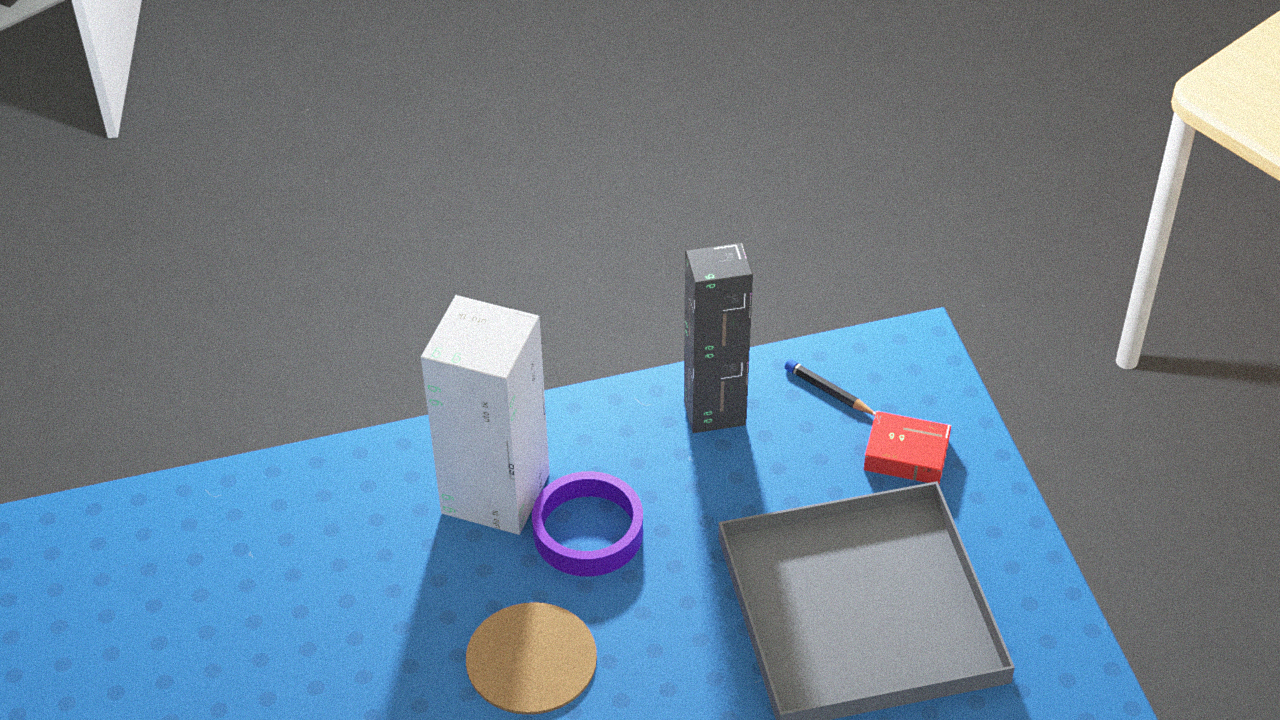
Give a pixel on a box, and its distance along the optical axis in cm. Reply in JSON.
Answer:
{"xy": [487, 413], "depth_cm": 162.5}

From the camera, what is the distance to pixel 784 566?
1.702 m

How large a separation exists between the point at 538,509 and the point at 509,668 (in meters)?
0.146

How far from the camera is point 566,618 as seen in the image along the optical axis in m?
1.667

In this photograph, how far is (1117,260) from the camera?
2872 mm

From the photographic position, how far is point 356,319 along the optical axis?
2.810m

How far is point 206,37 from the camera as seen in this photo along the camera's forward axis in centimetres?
322.1

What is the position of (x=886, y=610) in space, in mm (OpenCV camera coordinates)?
(199, 202, 1671)

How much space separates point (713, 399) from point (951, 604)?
10.59 inches

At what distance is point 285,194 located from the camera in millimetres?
2978

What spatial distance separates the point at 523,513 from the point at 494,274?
1.172 m

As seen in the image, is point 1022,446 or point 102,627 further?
point 1022,446

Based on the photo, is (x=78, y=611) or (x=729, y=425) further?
(x=729, y=425)

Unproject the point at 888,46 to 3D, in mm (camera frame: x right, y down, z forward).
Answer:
(382, -483, 3191)

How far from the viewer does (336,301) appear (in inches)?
111.53

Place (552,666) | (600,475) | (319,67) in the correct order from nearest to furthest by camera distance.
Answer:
(552,666) → (600,475) → (319,67)

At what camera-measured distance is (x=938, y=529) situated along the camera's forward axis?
1726 millimetres

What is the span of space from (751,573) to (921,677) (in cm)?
16.5
